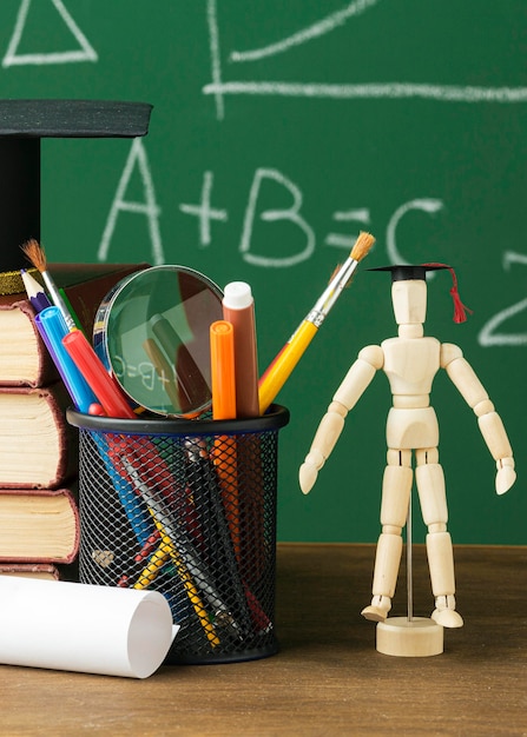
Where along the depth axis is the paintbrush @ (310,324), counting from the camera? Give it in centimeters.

About 88.2 centimeters.

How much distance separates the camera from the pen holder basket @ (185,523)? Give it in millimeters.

Maybe 859 millimeters.

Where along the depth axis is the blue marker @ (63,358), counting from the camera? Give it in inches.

Approximately 34.3 inches.

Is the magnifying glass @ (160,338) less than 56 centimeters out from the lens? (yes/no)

no

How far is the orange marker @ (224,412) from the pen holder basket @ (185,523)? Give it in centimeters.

~5.7 centimeters

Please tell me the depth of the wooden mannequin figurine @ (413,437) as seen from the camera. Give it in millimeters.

I'd estimate 880 millimeters.

